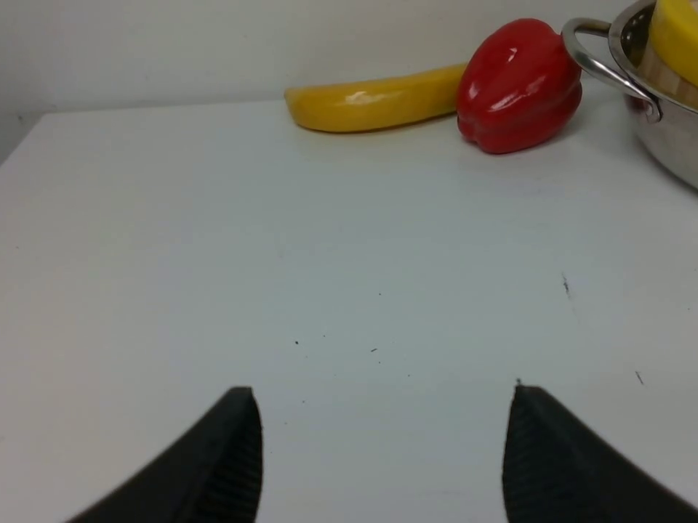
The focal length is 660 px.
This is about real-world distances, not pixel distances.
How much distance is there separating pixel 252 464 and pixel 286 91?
1.452 feet

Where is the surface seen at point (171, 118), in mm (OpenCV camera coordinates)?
(-144, -116, 540)

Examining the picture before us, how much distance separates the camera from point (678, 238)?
0.385m

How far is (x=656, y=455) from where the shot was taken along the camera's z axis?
0.900ft

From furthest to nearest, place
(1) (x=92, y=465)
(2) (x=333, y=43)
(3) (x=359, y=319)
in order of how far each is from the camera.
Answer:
(2) (x=333, y=43) > (3) (x=359, y=319) > (1) (x=92, y=465)

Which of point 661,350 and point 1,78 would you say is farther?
point 1,78

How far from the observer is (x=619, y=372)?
310 millimetres

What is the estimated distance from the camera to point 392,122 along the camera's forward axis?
0.494 m

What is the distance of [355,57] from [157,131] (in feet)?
0.553

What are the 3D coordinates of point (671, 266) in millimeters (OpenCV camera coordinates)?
(182, 3, 366)

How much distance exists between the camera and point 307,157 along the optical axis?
48.2 cm

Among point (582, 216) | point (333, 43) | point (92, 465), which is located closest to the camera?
point (92, 465)

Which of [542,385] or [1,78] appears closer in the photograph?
[542,385]

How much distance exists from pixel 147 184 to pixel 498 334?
26.8 centimetres

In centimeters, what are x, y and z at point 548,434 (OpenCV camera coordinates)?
(2.9, 2.5, 9.5)

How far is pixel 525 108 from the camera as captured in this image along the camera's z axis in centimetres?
43.3

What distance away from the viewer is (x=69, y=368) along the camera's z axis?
1.093 ft

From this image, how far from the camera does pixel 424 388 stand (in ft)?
1.016

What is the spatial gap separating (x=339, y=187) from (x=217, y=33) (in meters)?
0.174

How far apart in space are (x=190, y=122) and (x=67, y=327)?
0.231m

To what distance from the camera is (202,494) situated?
0.083 metres

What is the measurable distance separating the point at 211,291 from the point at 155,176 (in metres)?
0.141

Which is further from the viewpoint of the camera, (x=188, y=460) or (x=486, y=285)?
(x=486, y=285)
